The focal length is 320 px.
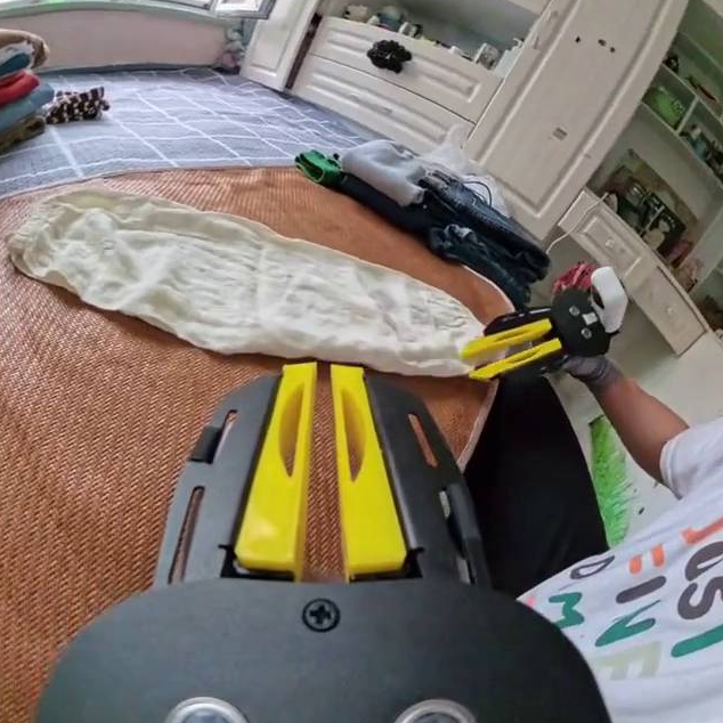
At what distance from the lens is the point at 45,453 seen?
0.559 ft

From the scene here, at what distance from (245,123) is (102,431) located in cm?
142.6

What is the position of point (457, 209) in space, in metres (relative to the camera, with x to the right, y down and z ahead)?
(0.312, -0.478, 0.937)

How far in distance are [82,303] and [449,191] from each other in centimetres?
106.3

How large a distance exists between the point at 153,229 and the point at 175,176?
0.292 m

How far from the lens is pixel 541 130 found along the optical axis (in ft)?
4.182

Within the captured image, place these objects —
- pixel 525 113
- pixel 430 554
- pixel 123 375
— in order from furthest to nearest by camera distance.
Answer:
pixel 525 113
pixel 123 375
pixel 430 554

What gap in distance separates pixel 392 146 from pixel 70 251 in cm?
101.7

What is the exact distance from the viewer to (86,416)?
210 mm

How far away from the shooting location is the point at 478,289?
84.1 centimetres

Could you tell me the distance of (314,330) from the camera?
0.421 metres

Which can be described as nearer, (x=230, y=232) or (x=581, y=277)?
(x=230, y=232)

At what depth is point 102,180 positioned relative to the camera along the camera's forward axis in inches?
17.44

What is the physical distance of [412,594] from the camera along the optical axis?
0.051m

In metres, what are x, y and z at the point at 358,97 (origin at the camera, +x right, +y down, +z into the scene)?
(0.027, -1.630, 1.604)

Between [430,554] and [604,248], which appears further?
[604,248]

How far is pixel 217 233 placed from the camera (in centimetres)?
46.2

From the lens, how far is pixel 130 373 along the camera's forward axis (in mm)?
256

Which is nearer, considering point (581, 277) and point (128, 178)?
point (128, 178)

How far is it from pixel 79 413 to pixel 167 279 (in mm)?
205

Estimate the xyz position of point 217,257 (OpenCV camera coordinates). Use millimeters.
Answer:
(-207, -154, 424)

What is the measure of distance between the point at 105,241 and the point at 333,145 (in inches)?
54.64

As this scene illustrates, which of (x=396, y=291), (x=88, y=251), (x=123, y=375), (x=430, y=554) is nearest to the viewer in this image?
(x=430, y=554)
